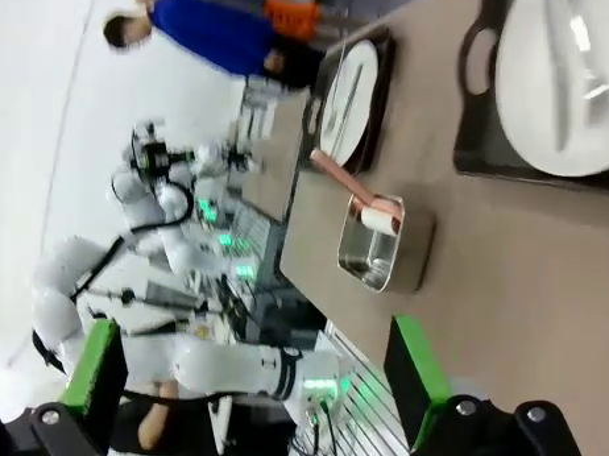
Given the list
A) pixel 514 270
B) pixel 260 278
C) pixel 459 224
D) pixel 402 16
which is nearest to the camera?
pixel 514 270

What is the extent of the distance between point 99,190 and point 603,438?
15.588ft

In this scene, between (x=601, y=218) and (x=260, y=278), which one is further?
(x=260, y=278)

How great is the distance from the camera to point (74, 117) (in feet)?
13.801

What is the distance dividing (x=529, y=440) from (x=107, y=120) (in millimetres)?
4780

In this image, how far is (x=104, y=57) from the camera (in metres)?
4.160

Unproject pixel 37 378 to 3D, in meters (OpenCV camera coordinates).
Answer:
(-2.707, 1.602, 4.239)

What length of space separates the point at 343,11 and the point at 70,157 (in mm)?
2915

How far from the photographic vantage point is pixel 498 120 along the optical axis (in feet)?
1.692

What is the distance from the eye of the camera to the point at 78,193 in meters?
4.385

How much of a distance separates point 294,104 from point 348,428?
1.521 metres

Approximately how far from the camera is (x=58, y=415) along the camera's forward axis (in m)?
0.101

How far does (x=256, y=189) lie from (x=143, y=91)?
7.656ft

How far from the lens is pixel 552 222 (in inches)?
16.49

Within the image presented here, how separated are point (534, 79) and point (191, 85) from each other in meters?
4.423

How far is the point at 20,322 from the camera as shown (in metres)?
4.391

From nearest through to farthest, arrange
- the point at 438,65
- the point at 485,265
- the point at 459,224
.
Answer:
the point at 485,265 → the point at 459,224 → the point at 438,65

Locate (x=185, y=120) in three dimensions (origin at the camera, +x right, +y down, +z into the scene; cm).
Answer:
(-117.0, -105.7, 454.2)

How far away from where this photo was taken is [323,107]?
44.69 inches

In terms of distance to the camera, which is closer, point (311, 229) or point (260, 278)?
point (311, 229)

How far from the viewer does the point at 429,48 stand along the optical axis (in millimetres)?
697

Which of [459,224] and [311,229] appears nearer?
[459,224]

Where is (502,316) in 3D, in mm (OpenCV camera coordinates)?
(205, 93, 462)
